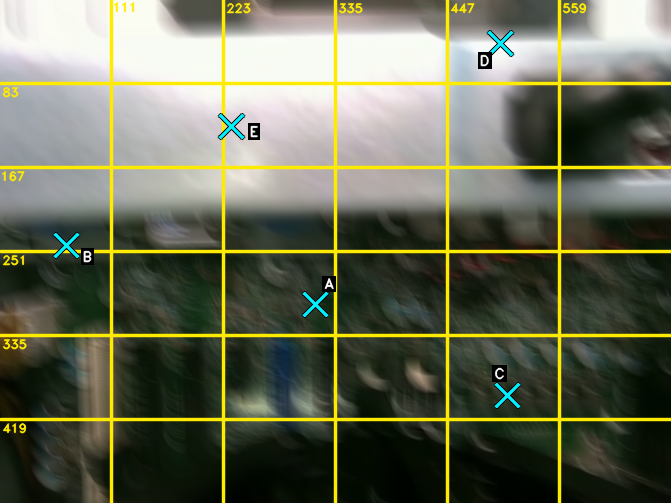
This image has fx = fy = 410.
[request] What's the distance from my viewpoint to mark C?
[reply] 18.7 centimetres
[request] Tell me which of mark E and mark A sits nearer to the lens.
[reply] Mark E
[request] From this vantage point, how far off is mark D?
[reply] 3.8 centimetres
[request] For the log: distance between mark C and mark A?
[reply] 9.8 centimetres
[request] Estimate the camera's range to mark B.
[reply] 8.0 centimetres
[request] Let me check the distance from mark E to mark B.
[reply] 6.1 centimetres
